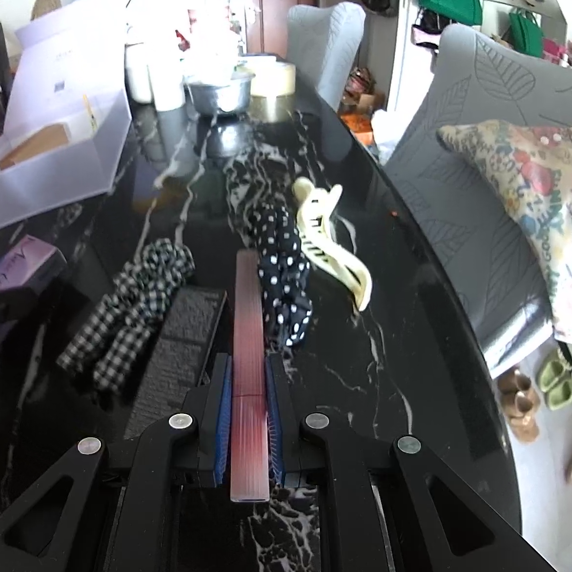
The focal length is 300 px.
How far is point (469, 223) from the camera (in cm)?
29.0
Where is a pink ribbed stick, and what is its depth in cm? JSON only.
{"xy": [250, 422], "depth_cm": 10.0}
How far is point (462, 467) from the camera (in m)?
0.097
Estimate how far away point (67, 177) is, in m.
0.229
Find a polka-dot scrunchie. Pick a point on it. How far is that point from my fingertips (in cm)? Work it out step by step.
Where the fingertips would meet: at (250, 365), depth ≈ 12.9 cm
Polka-dot scrunchie: at (283, 270), depth ≈ 14.6 cm
Forward = object depth − fingertip depth = 14.6 − 12.9 = 1.7 cm
Right of the fingertips ≈ 1.6 cm
Down from the fingertips ≈ -4.3 cm
Total distance = √(forward² + right² + down²) = √(1.7² + 1.6² + (-4.3)²) = 4.9 cm
